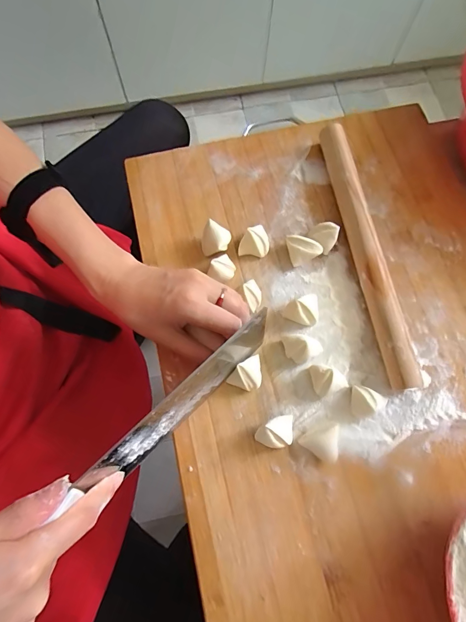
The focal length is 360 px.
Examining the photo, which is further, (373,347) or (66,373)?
(66,373)

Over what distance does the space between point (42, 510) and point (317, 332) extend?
0.816 ft

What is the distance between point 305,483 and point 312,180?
0.297 m

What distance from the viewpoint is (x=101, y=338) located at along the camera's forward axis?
52.3 cm

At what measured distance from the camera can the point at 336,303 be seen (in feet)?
1.137

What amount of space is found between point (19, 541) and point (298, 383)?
0.747ft

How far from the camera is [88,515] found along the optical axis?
0.227 meters

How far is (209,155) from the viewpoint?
0.401 m

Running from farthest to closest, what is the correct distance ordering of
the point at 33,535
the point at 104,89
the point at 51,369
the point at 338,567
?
the point at 104,89 > the point at 51,369 > the point at 338,567 > the point at 33,535

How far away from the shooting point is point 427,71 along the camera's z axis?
1.229 m

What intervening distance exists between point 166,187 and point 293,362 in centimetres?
22.9

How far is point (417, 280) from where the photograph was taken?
35.9 centimetres

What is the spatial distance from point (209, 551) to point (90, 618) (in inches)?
5.76

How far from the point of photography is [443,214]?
0.379 metres

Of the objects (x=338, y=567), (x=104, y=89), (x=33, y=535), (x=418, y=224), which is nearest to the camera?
(x=33, y=535)

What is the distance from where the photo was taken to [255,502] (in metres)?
0.300

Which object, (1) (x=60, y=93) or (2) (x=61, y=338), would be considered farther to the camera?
(1) (x=60, y=93)

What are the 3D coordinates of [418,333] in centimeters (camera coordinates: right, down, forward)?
(17.3, 2.1, 34.4)

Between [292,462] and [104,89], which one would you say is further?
[104,89]

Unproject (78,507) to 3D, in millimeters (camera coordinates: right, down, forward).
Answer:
(-96, 121, 224)

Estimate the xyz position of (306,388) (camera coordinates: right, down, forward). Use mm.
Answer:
(65, 69, 329)

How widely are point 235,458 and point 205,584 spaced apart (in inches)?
3.76

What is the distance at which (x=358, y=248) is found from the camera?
0.344 metres
